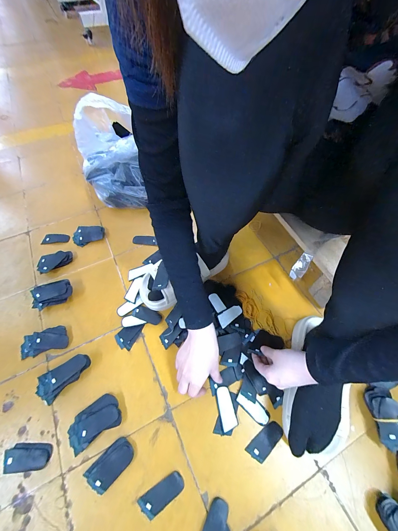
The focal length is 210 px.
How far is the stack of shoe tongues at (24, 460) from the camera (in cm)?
37.7
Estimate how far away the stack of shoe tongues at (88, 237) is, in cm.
62.4
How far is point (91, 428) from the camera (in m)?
0.389
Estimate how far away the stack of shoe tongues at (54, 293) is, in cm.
51.7
